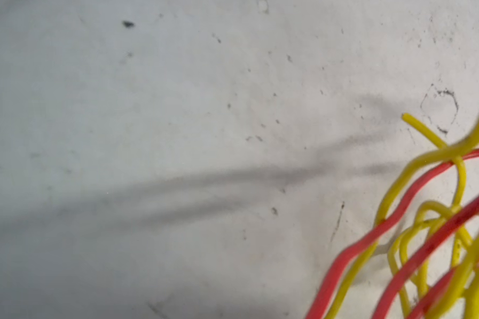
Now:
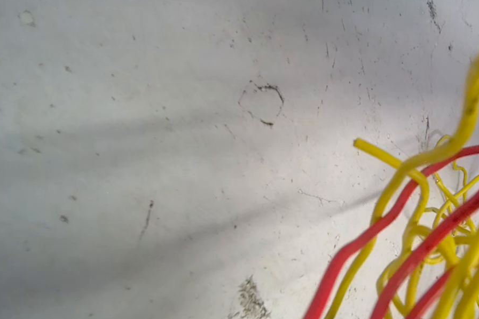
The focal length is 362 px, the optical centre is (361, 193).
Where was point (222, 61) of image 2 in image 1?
[410, 61]
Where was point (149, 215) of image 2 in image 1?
[340, 217]
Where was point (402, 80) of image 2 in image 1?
out of view
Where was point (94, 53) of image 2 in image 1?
[311, 44]
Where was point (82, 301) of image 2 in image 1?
[281, 298]
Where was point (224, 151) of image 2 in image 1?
[405, 157]
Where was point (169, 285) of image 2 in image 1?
[350, 292]
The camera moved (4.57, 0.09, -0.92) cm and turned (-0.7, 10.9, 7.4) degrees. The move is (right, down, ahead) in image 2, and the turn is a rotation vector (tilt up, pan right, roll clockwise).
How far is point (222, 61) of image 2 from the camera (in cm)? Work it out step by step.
Match in image 1: (410, 61)
Lens distortion: small, but non-square pixels can throw off triangulation
Depth by eye ~ 15.8 cm
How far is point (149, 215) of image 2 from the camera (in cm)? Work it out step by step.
Match in image 1: (340, 217)
Lens distortion: small
Corrected for the turn = (340, 217) rotated by (0.7, -10.9, -7.4) degrees = (273, 220)
Shift in x = 273 - 149 = 124 px
Pixels from centre = 273 - 361 = -88 px
Depth = (focal length * move right - pixels from centre * move ahead) / shift = (362 * 4.57 - (-88) * (-0.92)) / 124 = (1654.34 - 80.96) / 124 = 1573.38 / 124 = 12.7 cm
